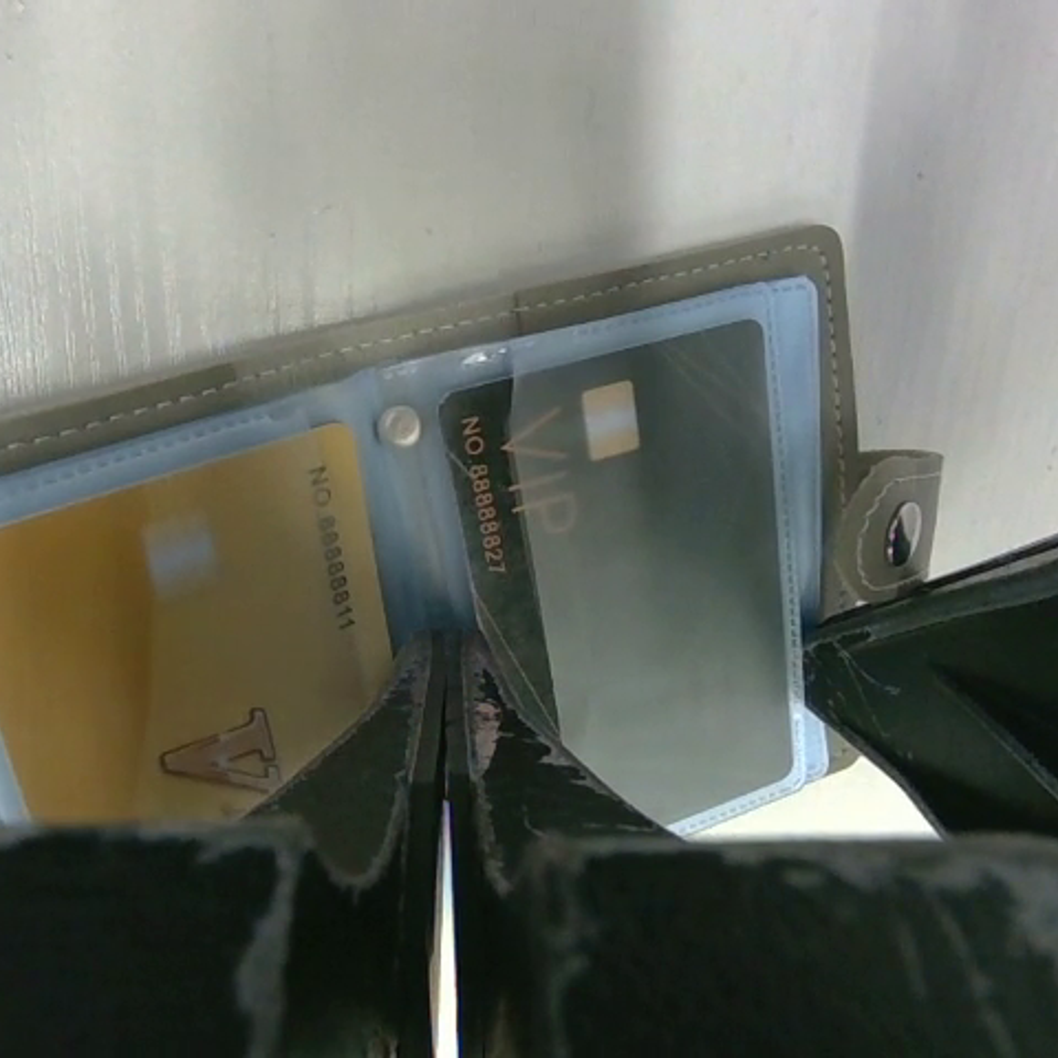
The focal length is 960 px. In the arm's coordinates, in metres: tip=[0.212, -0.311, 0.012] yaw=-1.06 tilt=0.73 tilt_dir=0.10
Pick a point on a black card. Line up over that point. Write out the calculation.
Black card: at (644, 574)
Going straight down, the gripper lands at: (441, 643)
Error right in the picture ≈ 0.030 m
Error up in the picture ≈ 0.011 m
Picture right, in the arm's axes = (cos(yaw), sin(yaw)) = (cos(-1.06), sin(-1.06)) = (0.489, -0.872)
Picture up, in the arm's axes = (-sin(yaw), cos(yaw)) = (0.872, 0.489)
Move = error right · picture right + error up · picture up = 0.030 · (0.489, -0.872) + 0.011 · (0.872, 0.489) = (0.024, -0.021) m
New position = tip + move = (0.212, -0.311) + (0.024, -0.021) = (0.236, -0.332) m
Length of the move = √(0.024² + (-0.021)²) = 0.032 m
Lined up before the move (within 0.02 m)? 0.032 ≥ 0.02, so no
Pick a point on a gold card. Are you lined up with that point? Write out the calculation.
Gold card: at (128, 640)
Going straight down, the gripper lands at: (441, 643)
Error right in the picture ≈ -0.047 m
Error up in the picture ≈ 0.009 m
Picture right, in the arm's axes = (cos(yaw), sin(yaw)) = (cos(-1.06), sin(-1.06)) = (0.489, -0.872)
Picture up, in the arm's axes = (-sin(yaw), cos(yaw)) = (0.872, 0.489)
Move = error right · picture right + error up · picture up = -0.047 · (0.489, -0.872) + 0.009 · (0.872, 0.489) = (-0.015, 0.045) m
New position = tip + move = (0.212, -0.311) + (-0.015, 0.045) = (0.197, -0.266) m
Length of the move = √((-0.015)² + 0.045²) = 0.047 m
Lined up (within 0.02 m)? 0.047 ≥ 0.02, so no
